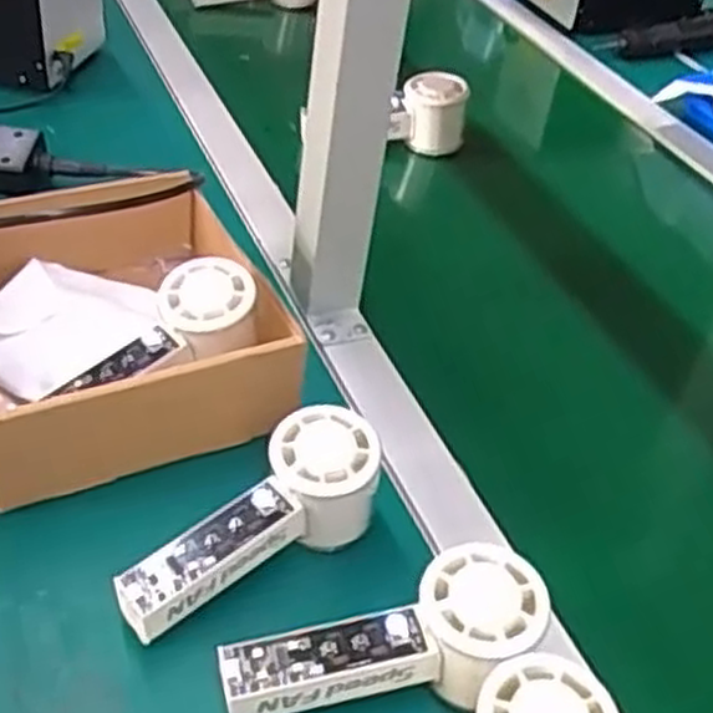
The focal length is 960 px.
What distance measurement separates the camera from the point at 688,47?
1085 millimetres

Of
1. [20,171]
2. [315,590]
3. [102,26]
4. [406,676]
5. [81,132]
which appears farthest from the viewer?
[102,26]

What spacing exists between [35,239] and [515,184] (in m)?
0.463

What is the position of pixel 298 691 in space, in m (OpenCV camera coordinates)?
(-0.027, 0.147, 0.437)

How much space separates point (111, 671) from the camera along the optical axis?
458 mm

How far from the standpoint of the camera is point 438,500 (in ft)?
1.952

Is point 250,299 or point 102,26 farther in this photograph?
point 102,26

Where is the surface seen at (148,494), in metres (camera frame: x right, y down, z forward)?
(-0.116, 0.076, 0.536)

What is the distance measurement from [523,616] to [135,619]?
180mm

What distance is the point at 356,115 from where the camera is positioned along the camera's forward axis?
559mm

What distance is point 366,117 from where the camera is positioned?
22.19 inches

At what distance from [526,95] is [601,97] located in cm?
17.1

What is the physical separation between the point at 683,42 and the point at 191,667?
0.905 m

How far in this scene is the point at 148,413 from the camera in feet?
1.688

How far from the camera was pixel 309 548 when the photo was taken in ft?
1.715

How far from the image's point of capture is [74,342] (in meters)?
0.602

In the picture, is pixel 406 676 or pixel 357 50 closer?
pixel 406 676

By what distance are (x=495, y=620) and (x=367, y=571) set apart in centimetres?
10.0

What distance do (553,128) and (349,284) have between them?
23.90 inches

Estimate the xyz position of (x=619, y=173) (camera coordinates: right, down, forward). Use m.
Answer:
(0.284, -0.199, 1.039)

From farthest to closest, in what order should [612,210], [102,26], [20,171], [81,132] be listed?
1. [612,210]
2. [102,26]
3. [81,132]
4. [20,171]

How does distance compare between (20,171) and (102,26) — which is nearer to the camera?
(20,171)

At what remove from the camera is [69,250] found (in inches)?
24.74
